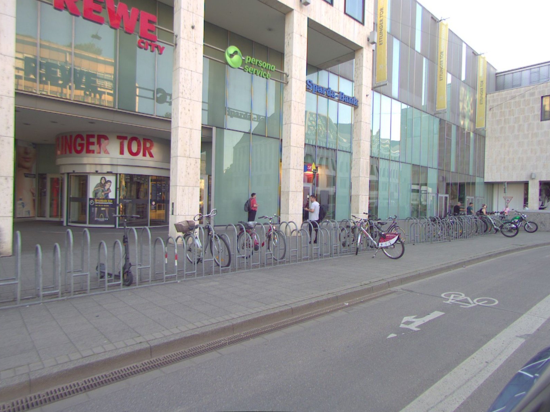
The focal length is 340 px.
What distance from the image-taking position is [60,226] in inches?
571

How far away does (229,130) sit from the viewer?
629 inches

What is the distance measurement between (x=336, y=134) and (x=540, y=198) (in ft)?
93.7

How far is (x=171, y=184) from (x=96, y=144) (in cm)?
590

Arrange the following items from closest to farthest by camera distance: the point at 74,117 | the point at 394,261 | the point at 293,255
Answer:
the point at 394,261
the point at 293,255
the point at 74,117

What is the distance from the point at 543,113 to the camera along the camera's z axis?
36.8 metres

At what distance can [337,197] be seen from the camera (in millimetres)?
21581

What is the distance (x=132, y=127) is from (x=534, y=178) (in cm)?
4047

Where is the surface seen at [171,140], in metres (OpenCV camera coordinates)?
(-3.36, -2.05, 10.89)

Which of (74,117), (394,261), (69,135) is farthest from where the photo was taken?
(69,135)

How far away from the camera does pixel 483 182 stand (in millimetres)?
39573

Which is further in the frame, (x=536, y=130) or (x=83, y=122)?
(x=536, y=130)

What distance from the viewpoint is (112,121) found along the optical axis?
42.3 feet

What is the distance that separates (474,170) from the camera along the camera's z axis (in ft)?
124

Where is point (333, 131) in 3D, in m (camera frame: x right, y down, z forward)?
(3.58, -4.41, 21.19)

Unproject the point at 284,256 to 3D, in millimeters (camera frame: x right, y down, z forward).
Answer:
(209, 1128, 7951)

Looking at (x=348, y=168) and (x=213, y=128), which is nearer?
(x=213, y=128)

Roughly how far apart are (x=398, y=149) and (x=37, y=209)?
2463 cm

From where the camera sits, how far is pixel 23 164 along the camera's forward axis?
688 inches

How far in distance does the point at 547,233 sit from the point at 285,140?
14.8m

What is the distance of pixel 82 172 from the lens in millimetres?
14988

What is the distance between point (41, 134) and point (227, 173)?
9.06m

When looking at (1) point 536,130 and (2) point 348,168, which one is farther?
(1) point 536,130
